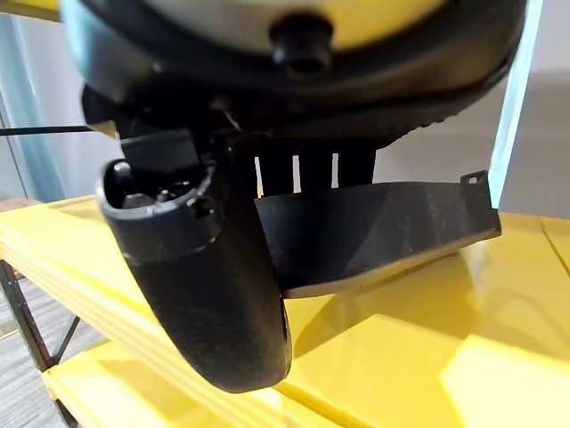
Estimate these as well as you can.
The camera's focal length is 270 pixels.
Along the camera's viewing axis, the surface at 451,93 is 2.5 inches out.
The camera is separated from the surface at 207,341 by 2.8 inches.
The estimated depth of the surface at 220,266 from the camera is 2.5 inches.
